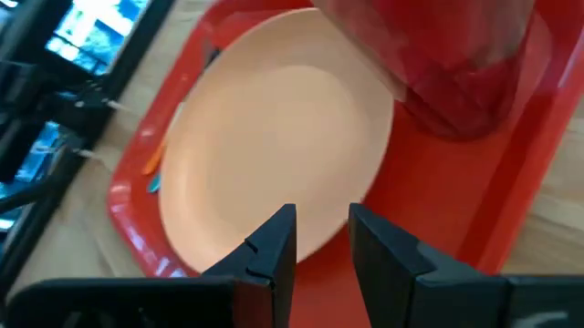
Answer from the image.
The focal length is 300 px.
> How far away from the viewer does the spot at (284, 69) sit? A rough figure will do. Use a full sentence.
In camera coordinates, the spot at (284, 69) has a depth of 310 millimetres.
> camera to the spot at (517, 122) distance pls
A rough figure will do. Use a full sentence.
In this image, the depth of the spot at (517, 122) is roughly 180 millimetres.
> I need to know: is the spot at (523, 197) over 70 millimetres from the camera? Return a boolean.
true
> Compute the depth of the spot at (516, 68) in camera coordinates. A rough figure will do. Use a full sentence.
In camera coordinates, the spot at (516, 68) has a depth of 150 millimetres.
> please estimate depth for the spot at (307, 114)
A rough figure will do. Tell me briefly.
The depth at the spot at (307, 114) is 271 millimetres.
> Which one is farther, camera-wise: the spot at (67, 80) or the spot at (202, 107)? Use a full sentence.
Of the two, the spot at (67, 80) and the spot at (202, 107), the farther is the spot at (67, 80).
